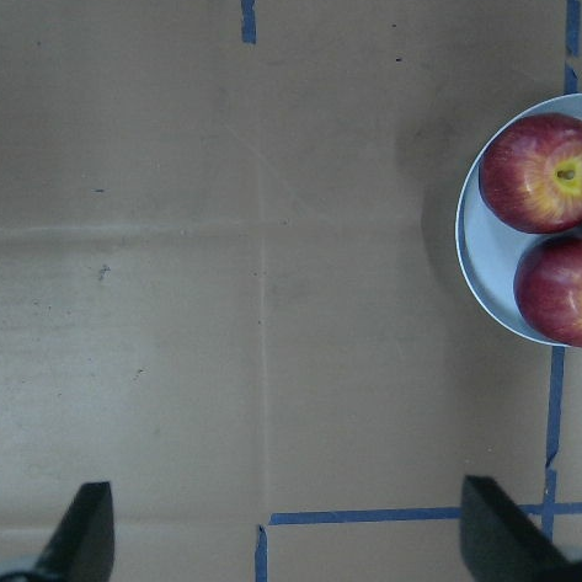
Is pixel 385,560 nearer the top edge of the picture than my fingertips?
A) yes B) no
B
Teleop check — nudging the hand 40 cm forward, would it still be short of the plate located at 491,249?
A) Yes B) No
B
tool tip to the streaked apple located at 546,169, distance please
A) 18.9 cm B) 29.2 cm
B
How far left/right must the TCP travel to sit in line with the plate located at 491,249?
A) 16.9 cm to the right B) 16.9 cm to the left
A
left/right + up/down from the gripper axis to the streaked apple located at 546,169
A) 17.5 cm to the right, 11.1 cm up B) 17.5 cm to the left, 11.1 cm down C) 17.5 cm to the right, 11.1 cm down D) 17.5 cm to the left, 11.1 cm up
A
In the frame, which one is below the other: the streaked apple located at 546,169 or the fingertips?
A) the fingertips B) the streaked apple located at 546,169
A
